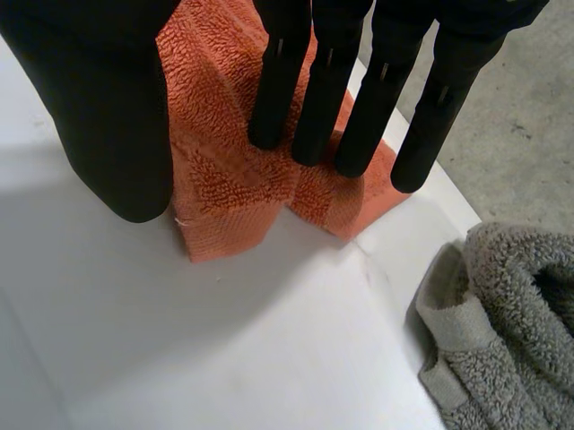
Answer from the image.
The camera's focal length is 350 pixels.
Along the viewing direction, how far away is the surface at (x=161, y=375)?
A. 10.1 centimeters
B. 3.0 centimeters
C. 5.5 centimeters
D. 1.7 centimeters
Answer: A
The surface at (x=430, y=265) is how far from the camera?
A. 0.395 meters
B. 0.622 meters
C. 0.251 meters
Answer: C
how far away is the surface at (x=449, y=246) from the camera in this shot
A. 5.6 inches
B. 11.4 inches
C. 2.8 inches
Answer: B
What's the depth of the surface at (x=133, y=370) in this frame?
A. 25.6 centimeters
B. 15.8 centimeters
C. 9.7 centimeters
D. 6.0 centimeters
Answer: C
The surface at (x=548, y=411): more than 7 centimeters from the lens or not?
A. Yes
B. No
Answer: A
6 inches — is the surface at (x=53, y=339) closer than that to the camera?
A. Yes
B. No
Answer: A
